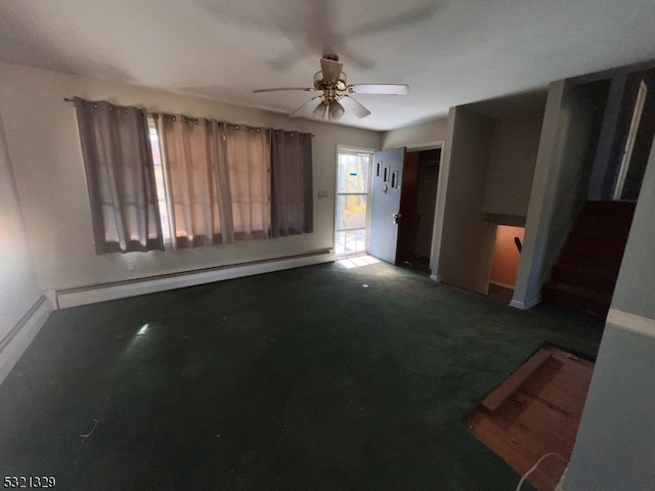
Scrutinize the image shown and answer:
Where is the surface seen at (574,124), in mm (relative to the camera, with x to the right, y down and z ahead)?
(2700, -1325, 2766)

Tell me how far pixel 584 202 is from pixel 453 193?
5.65 ft

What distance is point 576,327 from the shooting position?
2.60 metres

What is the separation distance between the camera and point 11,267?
216 centimetres

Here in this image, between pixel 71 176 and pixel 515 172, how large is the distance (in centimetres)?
564

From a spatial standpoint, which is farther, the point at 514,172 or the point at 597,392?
the point at 514,172

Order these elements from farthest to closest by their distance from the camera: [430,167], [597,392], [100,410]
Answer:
1. [430,167]
2. [100,410]
3. [597,392]

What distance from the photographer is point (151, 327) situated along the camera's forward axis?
246 cm

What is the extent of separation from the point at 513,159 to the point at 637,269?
11.8 feet

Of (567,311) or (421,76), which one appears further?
(567,311)

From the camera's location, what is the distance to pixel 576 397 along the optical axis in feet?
5.86

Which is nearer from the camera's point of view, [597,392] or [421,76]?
[597,392]

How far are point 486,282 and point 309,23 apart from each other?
4.93m

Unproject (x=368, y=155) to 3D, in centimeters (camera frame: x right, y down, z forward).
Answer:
(81, -175, 495)

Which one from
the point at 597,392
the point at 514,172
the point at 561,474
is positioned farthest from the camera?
the point at 514,172

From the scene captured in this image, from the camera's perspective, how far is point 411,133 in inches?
172

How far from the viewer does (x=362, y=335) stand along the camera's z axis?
242cm

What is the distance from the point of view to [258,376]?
1866 mm

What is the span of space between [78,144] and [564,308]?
5742 mm

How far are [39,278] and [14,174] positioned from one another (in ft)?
3.46

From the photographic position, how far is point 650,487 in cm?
93

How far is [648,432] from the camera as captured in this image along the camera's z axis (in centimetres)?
93

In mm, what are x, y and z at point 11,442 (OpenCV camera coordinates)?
(-1681, 1049, 1348)
